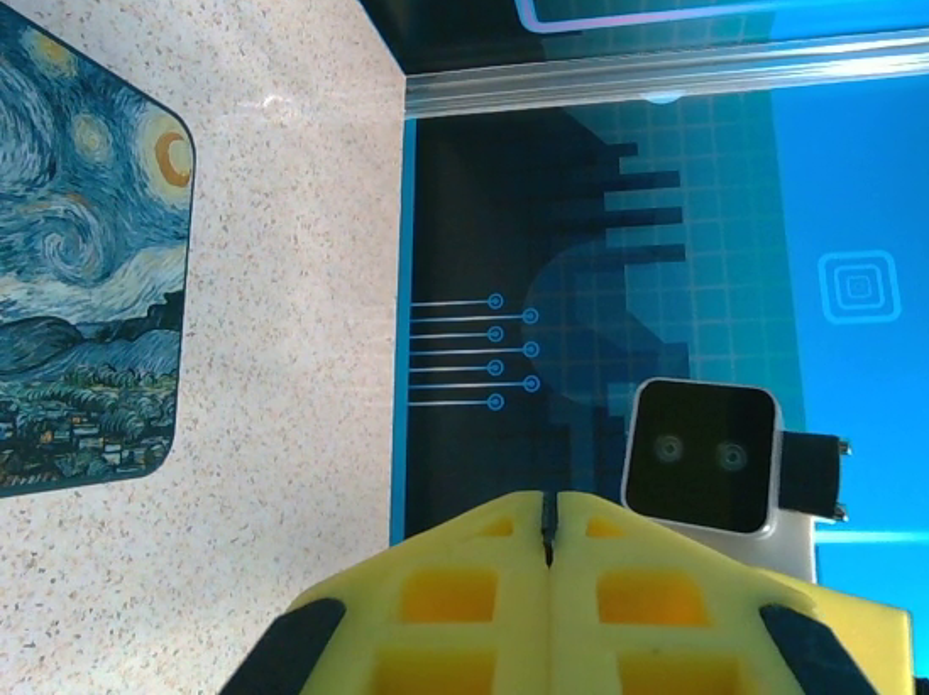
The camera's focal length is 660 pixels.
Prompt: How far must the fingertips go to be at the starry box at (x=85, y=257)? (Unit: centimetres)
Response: Roughly 17.7 centimeters.

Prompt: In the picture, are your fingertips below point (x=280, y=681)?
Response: No.

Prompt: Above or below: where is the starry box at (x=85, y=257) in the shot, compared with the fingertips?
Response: Above.

